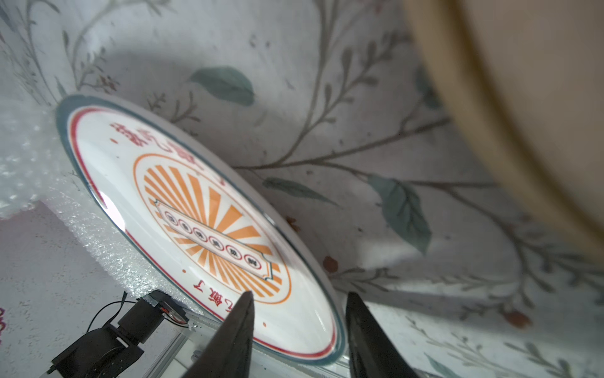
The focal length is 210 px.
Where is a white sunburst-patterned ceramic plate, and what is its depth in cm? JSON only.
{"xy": [203, 222], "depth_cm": 11.9}
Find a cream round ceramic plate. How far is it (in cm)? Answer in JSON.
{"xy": [522, 98], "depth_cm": 3.9}
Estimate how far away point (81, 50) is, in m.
0.09
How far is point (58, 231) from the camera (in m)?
0.57
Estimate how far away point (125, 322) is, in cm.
39.2
